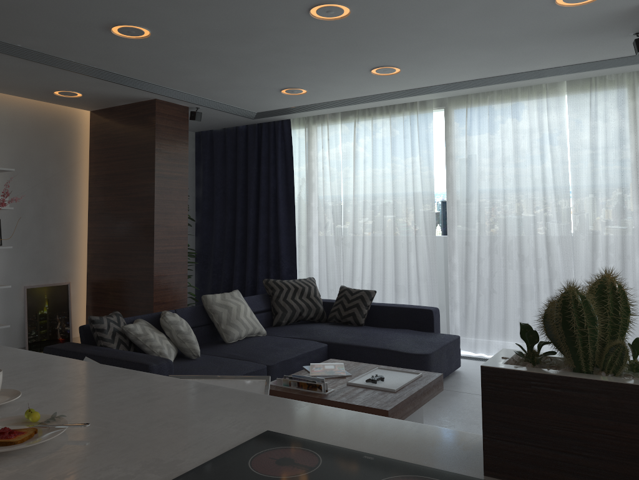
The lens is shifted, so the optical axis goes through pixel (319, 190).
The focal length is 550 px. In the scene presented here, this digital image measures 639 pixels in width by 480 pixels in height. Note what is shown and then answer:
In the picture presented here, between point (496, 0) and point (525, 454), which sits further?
point (496, 0)

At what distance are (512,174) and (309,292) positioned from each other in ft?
7.48

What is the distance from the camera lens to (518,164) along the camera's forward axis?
17.0ft

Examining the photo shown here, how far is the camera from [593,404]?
3.12 ft

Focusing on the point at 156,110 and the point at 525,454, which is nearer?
the point at 525,454

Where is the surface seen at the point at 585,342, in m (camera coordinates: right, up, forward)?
(0.48, -0.27, 1.00)

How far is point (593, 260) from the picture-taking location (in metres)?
4.81

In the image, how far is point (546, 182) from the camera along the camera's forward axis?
507cm

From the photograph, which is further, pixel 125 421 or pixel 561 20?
pixel 561 20

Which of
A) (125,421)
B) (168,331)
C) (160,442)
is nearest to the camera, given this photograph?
(160,442)

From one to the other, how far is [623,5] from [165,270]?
446 centimetres

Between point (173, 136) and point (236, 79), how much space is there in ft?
4.01

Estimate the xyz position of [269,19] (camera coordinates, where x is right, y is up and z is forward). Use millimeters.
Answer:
(-317, 1079, 3483)

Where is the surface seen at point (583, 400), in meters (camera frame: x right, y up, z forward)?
(0.46, -0.37, 0.96)

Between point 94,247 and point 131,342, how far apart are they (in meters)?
2.45

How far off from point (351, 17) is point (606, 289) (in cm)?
276

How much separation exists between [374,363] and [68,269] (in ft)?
11.6

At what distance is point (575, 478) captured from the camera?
0.96 metres

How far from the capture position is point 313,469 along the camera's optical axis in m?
1.07

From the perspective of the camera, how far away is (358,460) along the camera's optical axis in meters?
1.11

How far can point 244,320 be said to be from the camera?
15.1ft

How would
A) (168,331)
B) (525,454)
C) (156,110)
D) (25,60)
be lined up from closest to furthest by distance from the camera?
(525,454) → (168,331) → (25,60) → (156,110)

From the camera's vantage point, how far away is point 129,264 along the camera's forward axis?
5592 mm
